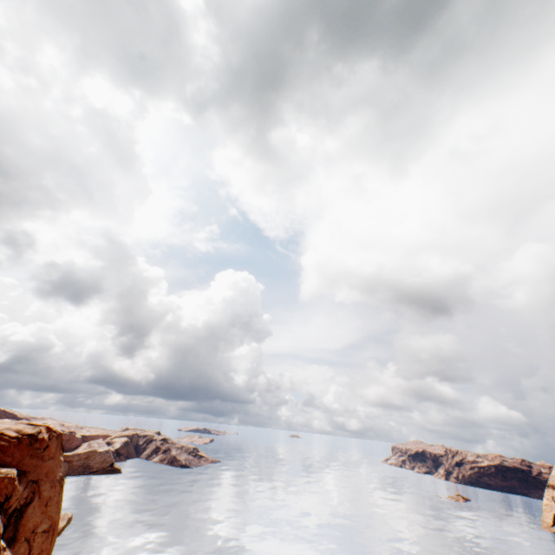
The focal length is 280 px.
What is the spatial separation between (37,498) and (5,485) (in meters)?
7.49

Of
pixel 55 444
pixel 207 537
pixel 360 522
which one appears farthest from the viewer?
pixel 360 522

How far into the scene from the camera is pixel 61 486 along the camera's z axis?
41094mm

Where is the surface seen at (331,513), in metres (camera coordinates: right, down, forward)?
(15.33, 66.85, 78.50)

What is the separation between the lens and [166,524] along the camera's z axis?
2415 inches

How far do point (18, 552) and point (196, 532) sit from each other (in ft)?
120

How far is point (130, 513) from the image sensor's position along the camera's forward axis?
64875 millimetres

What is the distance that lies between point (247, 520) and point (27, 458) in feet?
177

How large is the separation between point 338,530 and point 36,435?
68523 millimetres

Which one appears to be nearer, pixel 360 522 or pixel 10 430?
pixel 10 430

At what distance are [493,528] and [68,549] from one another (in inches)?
4170

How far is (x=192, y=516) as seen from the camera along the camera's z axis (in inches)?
2633

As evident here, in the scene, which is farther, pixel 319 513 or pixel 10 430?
pixel 319 513

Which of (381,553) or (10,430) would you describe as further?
(381,553)

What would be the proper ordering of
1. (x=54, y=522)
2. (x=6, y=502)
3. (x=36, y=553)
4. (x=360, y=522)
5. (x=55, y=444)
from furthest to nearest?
1. (x=360, y=522)
2. (x=55, y=444)
3. (x=54, y=522)
4. (x=36, y=553)
5. (x=6, y=502)

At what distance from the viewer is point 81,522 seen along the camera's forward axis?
58125mm

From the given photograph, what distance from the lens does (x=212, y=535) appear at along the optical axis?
58.1m

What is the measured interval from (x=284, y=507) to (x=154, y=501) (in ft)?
118

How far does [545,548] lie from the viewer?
68625 millimetres

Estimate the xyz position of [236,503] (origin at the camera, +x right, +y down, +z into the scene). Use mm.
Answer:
(-11773, 64565, 79312)

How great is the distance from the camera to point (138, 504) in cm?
7131

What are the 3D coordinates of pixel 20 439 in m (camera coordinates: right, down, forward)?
(-33.67, 21.18, 36.34)

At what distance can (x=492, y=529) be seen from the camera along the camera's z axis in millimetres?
78750
